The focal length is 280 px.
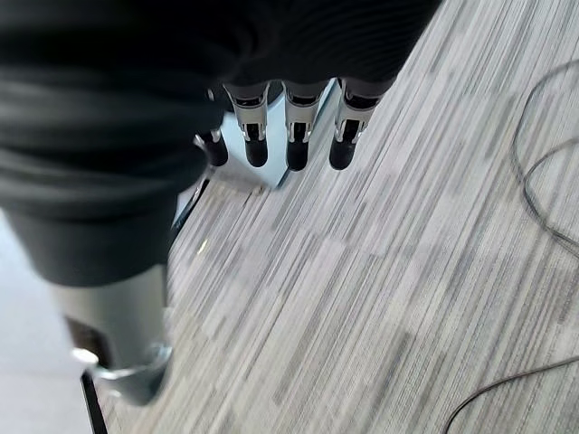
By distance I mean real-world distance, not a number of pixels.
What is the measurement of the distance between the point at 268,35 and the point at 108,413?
1372mm

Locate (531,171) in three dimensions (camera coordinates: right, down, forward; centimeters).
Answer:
(49.4, -11.5, 55.4)

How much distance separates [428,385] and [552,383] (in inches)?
6.94

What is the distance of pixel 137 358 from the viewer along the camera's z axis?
0.08 m

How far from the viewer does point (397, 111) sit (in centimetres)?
80.4

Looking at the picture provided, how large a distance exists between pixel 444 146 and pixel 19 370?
62.13 inches

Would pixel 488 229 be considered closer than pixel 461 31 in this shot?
Yes

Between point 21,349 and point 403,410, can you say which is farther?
point 21,349

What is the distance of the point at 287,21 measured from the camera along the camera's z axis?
7.2 cm

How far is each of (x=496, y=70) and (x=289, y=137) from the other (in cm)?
78.8

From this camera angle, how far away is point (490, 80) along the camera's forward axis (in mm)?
676

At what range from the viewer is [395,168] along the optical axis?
737 millimetres

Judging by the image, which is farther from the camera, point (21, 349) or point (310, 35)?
point (21, 349)

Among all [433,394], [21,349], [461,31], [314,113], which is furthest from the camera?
[21,349]

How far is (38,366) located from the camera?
1.09 m

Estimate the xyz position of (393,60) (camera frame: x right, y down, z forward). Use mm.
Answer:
(36, -52, 88)

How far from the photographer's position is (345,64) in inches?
3.52

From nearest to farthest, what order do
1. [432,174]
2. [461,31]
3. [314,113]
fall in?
[314,113] → [432,174] → [461,31]

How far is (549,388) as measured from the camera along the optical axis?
1.390 feet

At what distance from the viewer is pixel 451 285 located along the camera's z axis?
0.56m

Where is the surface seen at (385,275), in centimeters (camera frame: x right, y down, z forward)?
(24.7, 10.1, 64.5)

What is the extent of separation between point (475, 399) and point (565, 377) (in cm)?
13.0

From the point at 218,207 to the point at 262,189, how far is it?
0.762 ft
